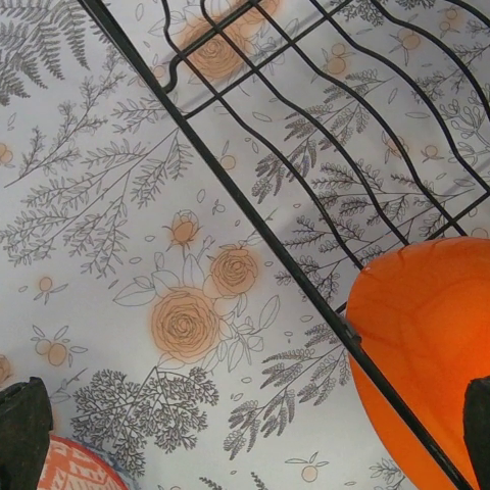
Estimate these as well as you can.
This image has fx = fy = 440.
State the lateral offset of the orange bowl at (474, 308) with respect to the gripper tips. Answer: Right by 7 centimeters.
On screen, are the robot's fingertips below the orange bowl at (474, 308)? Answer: Yes.
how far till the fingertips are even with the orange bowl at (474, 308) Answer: 5 centimeters.
